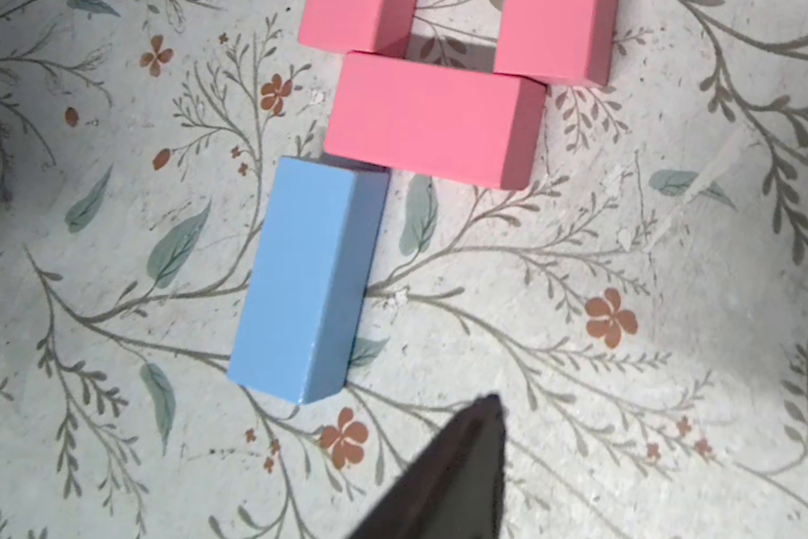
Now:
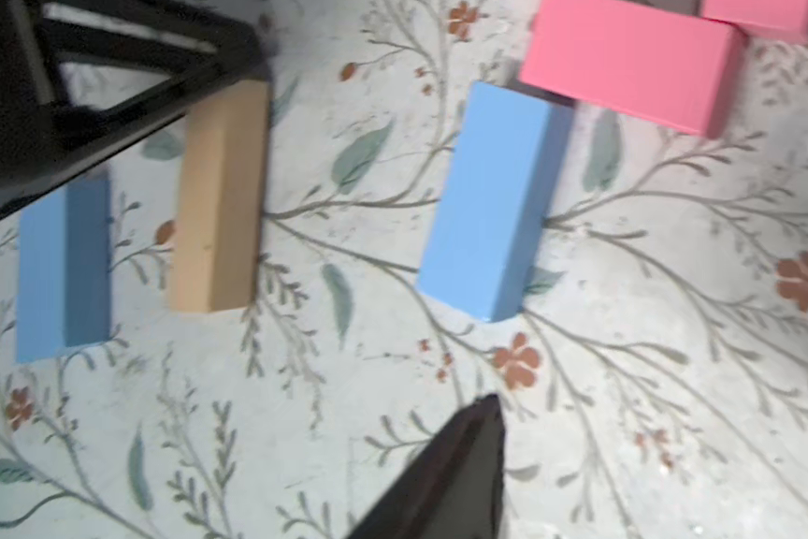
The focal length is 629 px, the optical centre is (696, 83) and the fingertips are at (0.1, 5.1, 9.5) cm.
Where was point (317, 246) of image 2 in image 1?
[135, 346]
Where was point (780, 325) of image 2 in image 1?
[591, 364]
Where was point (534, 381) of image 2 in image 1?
[362, 456]
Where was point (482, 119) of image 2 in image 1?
[288, 195]
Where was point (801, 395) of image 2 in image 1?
[614, 430]
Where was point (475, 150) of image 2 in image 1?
[281, 227]
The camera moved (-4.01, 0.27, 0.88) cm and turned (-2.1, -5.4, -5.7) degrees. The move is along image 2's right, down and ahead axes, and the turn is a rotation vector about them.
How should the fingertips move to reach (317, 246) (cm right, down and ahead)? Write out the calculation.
Same point in image 1: (135, 346)
Lens distortion: small
Without the rotation = (135, 346) rotated by (2.1, 5.4, 5.7) degrees = (220, 252)
Shift in x = 220 - 317 = -97 px
Pixels from centre = 220 - 696 = -476 px
Depth = (focal length * move right - pixels from centre * move ahead) / shift = (629 * (-4.01) - (-476) * 0.88) / (-97) = (-2522.29 - (-418.88)) / (-97) = -2103.41 / (-97) = 21.7 cm
Right of the camera ≈ -13.1 cm
Down from the camera ≈ 5.2 cm
From the fingertips = (right, down, depth) - fingertips = (-13.1, 5.2, 21.7) - (0.1, 5.1, 9.5) = (-13.2, 0.1, 12.2) cm
Is that point where the fingertips would close? no
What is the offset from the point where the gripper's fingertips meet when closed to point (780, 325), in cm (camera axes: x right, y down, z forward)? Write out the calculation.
Same point in image 1: (591, 364)
Lens distortion: small
Without the rotation = (591, 364) rotated by (2.1, 5.4, 5.7) degrees = (627, 325)
Shift in x = 627 - 780 = -153 px
Pixels from centre = 627 - 696 = -69 px
Depth = (focal length * move right - pixels from centre * move ahead) / shift = (629 * (-4.01) - (-69) * 0.88) / (-153) = (-2522.29 - (-60.72)) / (-153) = -2461.57 / (-153) = 16.1 cm
Right of the camera ≈ 2.2 cm
Down from the camera ≈ 5.8 cm
From the fingertips = (right, down, depth) - fingertips = (2.2, 5.8, 16.1) - (0.1, 5.1, 9.5) = (2.1, 0.7, 6.6) cm
Is that point where the fingertips would close? no
